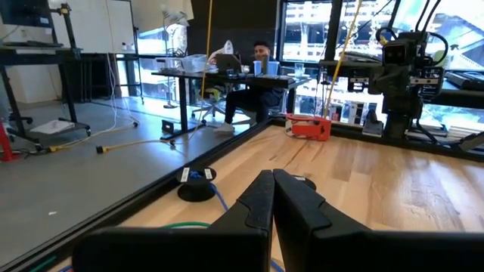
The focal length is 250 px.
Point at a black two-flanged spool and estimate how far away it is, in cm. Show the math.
Position in the image: (195, 177)
Opposite edges: (196, 167), (196, 201)
Size in pixels = 201 - 167 = 34 px
Actual size ~ 6.2 cm
Depth = focal length * actual size / size in pixels = 250 * 6.2 / 34 = 45.6 cm
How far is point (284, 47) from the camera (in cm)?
359.0
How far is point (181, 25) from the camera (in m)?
4.09
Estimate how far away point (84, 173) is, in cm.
218.1
